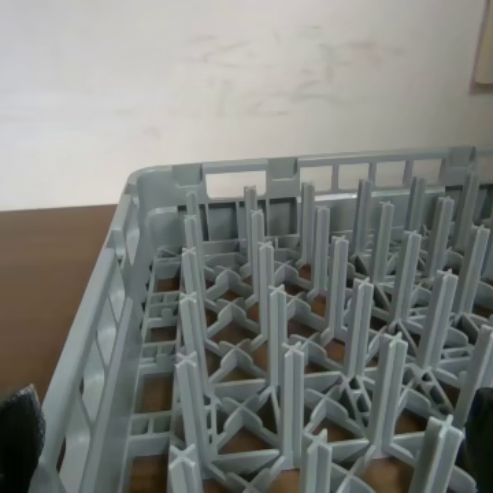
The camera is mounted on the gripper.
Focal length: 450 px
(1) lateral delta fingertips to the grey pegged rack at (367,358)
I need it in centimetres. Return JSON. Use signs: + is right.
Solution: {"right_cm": 8.3}
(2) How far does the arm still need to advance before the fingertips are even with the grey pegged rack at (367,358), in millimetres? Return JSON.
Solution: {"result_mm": 189}
